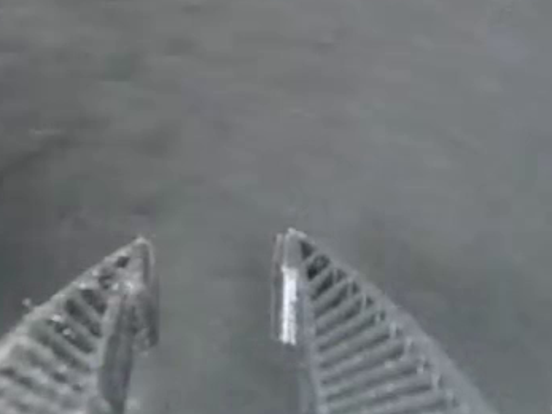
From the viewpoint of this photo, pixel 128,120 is 16.1 cm away.
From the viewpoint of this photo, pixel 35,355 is 9.7 cm away.
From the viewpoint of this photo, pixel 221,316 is 15.6 cm away.
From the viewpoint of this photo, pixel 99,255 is 15.5 cm away.
